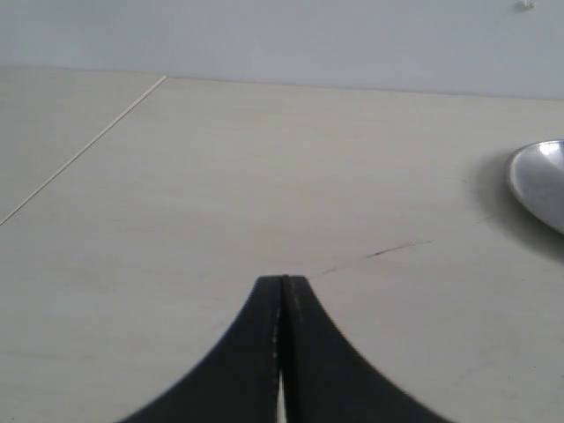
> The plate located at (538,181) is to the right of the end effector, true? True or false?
True.
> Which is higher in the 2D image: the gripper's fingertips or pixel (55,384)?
The gripper's fingertips.
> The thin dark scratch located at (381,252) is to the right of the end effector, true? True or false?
True.
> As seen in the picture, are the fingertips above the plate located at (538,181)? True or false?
False.
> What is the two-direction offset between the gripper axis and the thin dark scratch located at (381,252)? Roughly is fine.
Right: 9 cm, then down: 11 cm.
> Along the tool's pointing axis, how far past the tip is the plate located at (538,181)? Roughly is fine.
32 cm.
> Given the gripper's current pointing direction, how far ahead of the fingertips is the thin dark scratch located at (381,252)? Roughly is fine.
24 cm.
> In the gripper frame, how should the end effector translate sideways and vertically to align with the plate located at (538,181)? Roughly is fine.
Right: 26 cm, then down: 8 cm.
